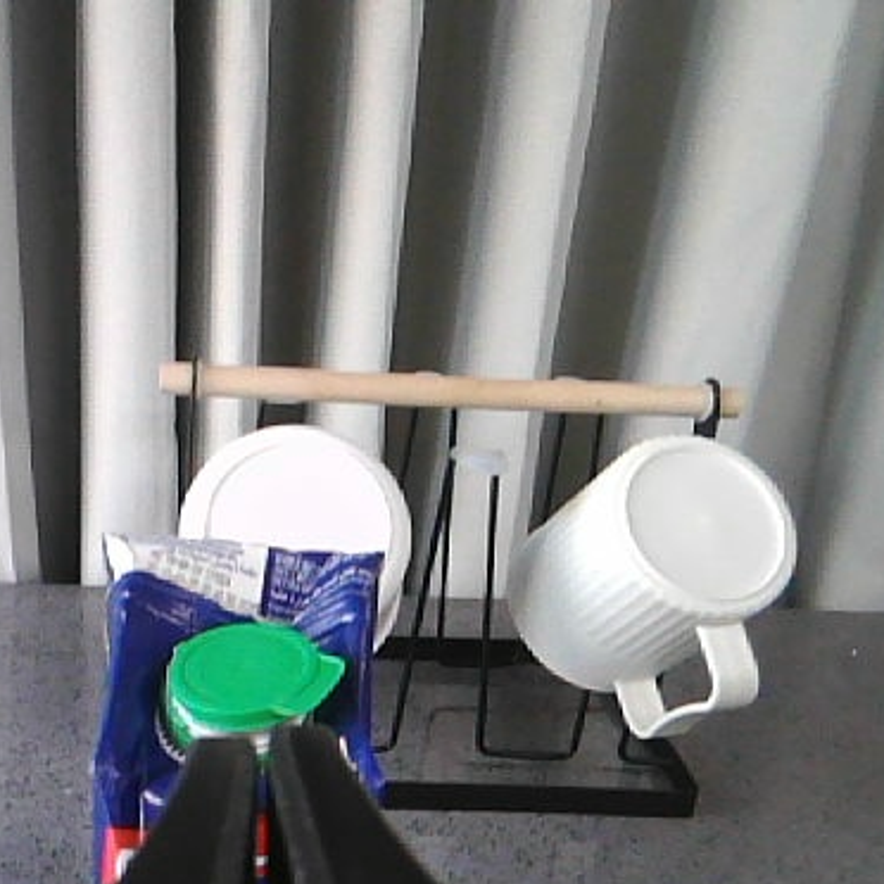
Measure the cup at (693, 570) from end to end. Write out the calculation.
Real span ≈ 11.2 cm
Edges: (569, 680), (779, 495)
Span in the image = √((779 − 569)² + (680 − 495)²) = 280 px
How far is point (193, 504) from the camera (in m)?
0.429
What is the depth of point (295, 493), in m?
0.427
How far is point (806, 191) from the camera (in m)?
0.591
